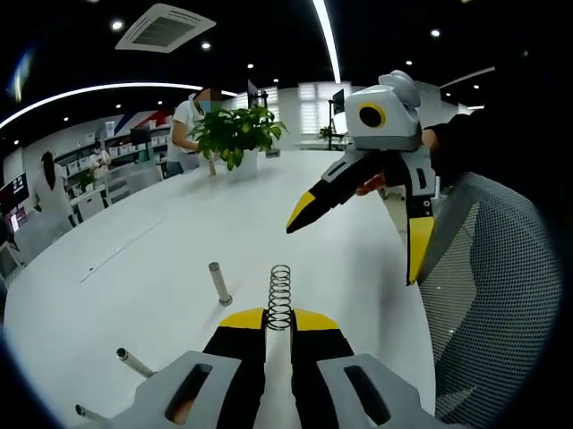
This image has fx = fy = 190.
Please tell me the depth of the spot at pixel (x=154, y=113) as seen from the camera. The distance between the lens and the spot at pixel (x=154, y=113) is 409.3 cm.
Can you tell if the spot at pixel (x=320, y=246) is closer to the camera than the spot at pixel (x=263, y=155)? Yes
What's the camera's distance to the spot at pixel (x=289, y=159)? Measured from the camera, the spot at pixel (x=289, y=159) is 126.3 cm away.
